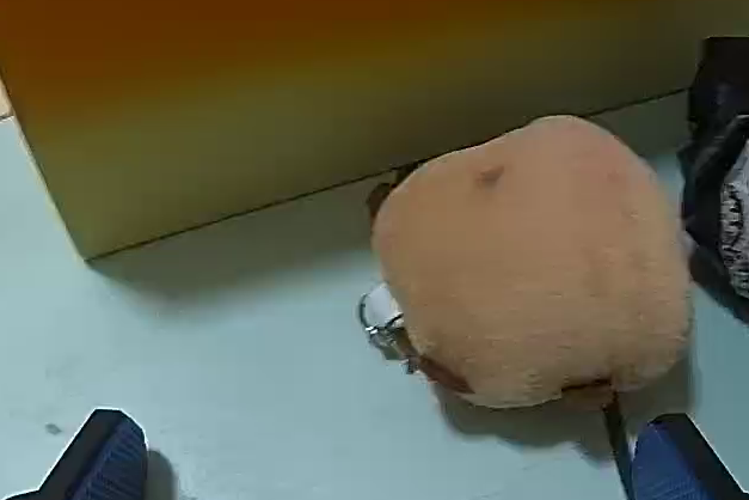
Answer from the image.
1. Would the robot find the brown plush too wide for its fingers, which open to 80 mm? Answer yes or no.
No
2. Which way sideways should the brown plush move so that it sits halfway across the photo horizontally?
Left
